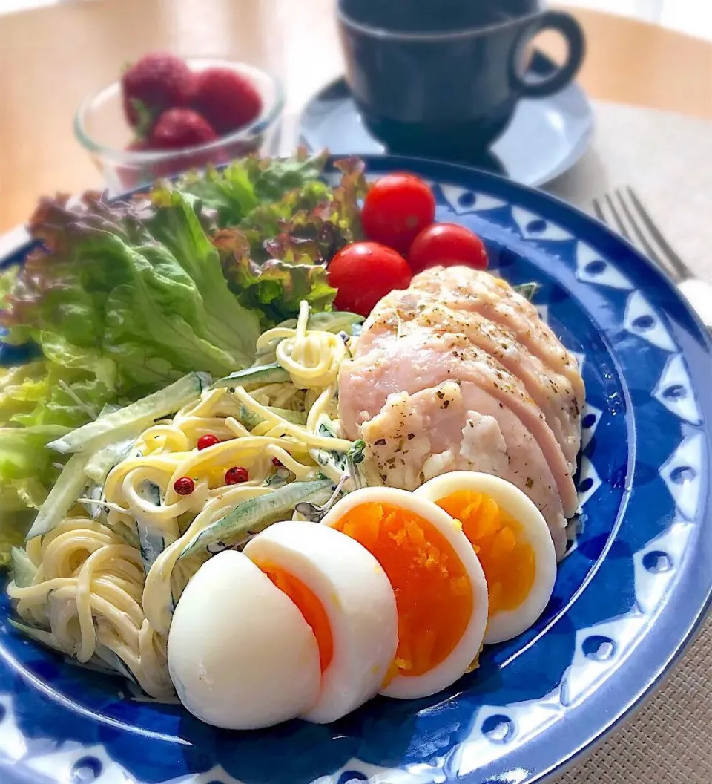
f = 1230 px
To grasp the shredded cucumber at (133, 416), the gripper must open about 0.3in.
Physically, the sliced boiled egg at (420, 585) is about 2.0in in length.
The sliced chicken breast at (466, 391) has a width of 2.5in.
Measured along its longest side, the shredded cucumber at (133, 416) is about 2.0in.
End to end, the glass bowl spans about 3.3in.
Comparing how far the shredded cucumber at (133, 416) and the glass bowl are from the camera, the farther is the glass bowl.
